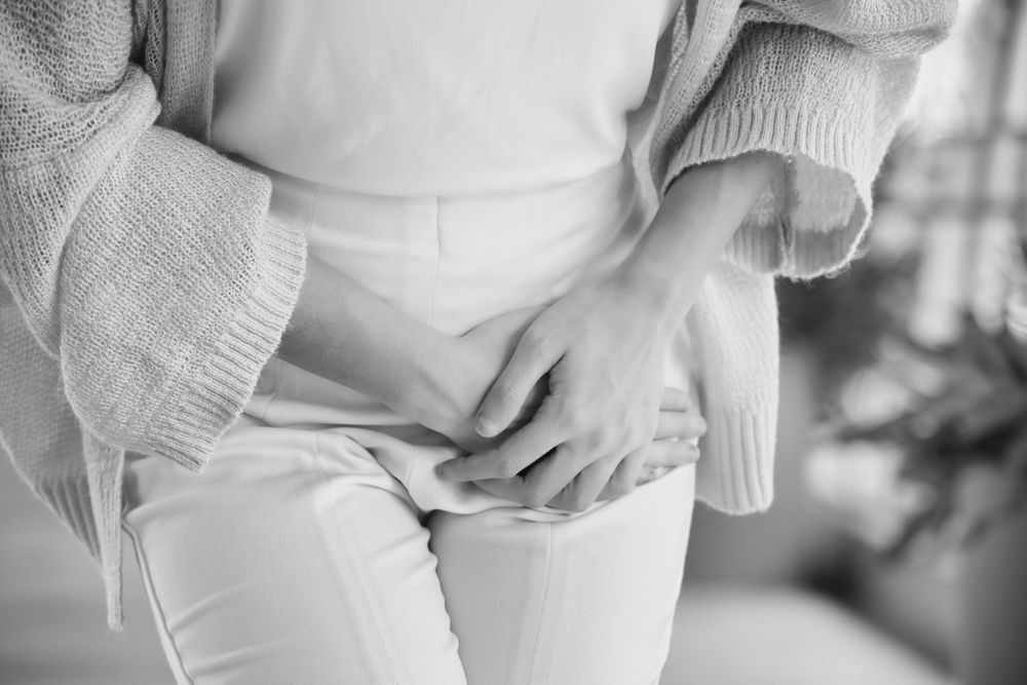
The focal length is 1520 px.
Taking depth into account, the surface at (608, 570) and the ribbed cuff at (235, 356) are 29.0cm apart.
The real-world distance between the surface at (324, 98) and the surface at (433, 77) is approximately 7.1cm.
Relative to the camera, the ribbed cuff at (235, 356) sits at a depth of 93.5cm.
